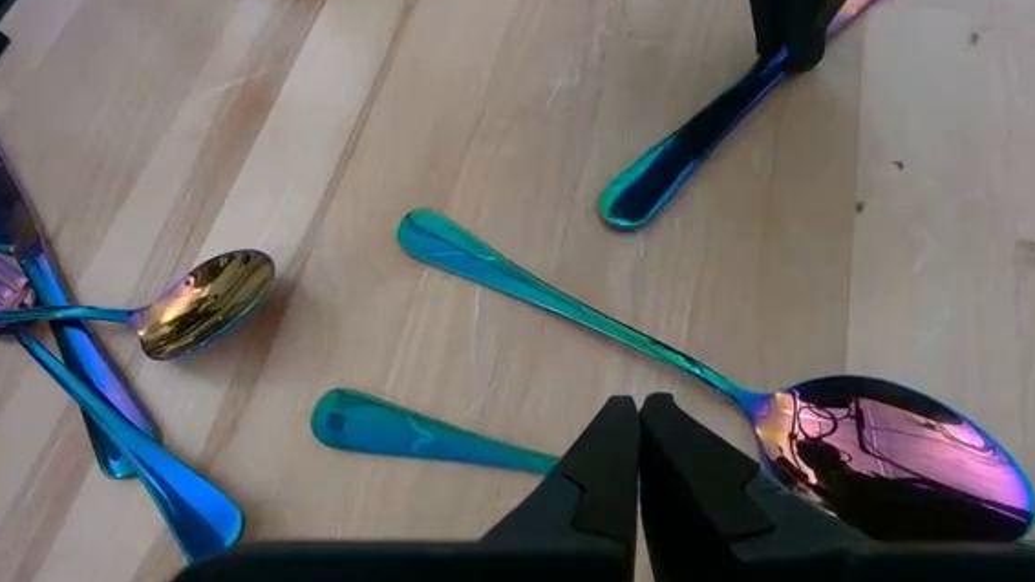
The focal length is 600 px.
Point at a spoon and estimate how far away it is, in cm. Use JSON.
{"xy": [865, 443], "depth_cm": 14.8}
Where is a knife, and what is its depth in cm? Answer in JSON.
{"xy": [17, 238], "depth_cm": 23.8}
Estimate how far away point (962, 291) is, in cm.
17.3
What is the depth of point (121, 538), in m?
0.184
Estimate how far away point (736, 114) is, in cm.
21.0
